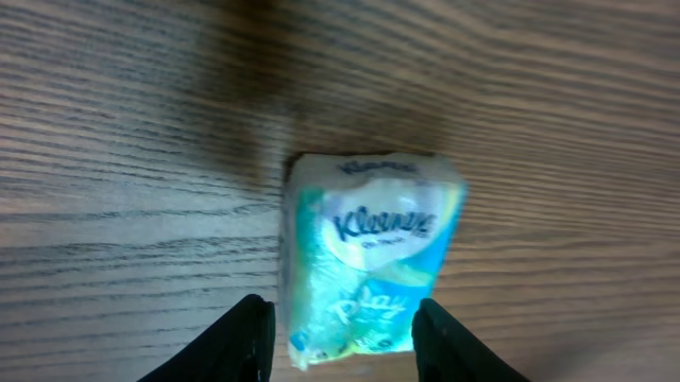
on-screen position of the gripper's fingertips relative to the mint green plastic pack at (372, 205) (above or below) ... below
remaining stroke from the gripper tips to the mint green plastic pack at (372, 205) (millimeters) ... 13
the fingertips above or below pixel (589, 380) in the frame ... above
